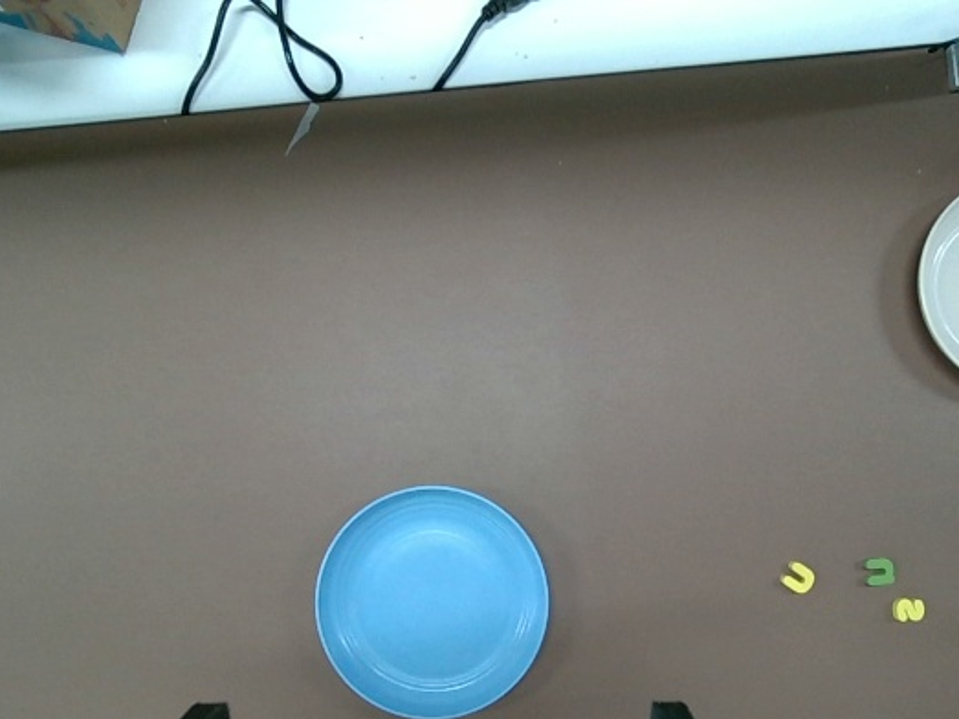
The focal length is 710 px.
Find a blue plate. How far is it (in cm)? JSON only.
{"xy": [431, 595], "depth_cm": 61.8}
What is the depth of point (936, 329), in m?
0.621
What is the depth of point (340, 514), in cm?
62.7
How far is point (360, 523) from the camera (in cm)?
61.0
